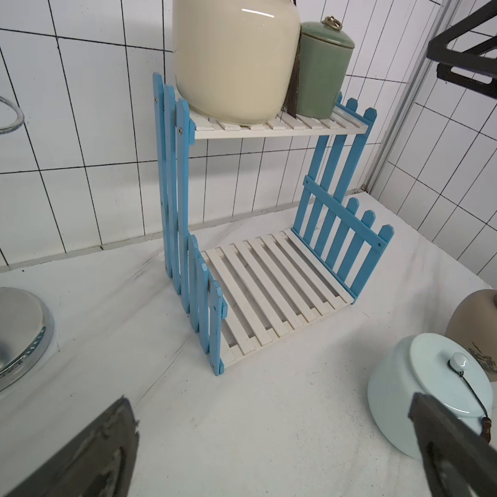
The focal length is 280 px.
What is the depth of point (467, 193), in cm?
72.6
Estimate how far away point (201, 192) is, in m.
0.584
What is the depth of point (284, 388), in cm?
38.9
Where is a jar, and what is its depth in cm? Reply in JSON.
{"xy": [236, 38], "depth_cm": 24.1}
